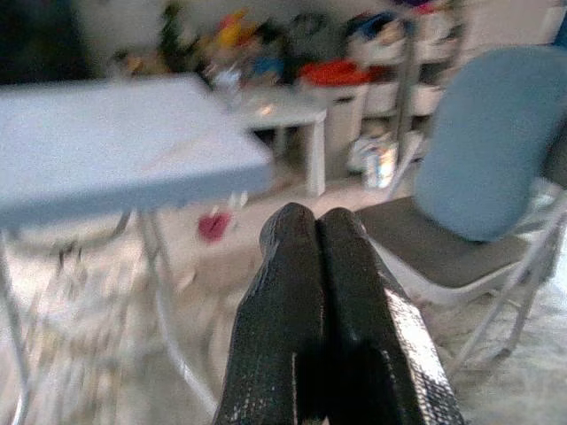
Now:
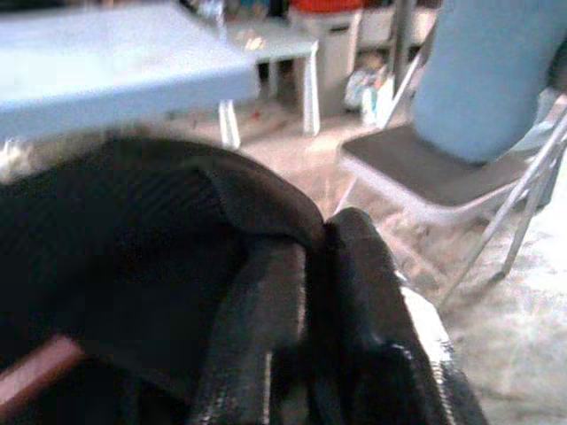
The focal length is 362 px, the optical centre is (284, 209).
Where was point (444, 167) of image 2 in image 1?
[446, 245]
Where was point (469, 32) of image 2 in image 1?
[466, 120]
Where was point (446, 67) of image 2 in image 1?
[446, 150]
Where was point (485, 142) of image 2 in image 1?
[484, 222]
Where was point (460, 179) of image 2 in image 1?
[461, 258]
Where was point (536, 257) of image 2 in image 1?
[542, 333]
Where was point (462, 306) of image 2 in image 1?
[468, 384]
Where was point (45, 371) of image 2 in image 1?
out of view
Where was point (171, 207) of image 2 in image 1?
moved
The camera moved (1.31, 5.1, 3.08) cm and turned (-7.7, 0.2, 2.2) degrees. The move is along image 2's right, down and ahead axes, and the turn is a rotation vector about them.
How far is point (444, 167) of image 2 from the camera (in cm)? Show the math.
In image 1: (446, 245)
Lens distortion: small
With the camera's turn undone = (446, 245) rotated by (7.7, -0.2, -2.2) degrees = (444, 190)
Disparity in y = 190 - 167 = 23 px
Pixels from centre = 190 - 209 = -19 px
Depth = (focal length · move down - pixels from centre · move ahead) / disparity = (362 · 5.1 - (-19) · 3.08) / 23 = (1846.2 - (-58.52)) / 23 = 1904.72 / 23 = 82.8 cm
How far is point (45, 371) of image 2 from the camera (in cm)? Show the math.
In image 1: out of view, so can't triangulate
Depth by eye ≈ 8.6 cm
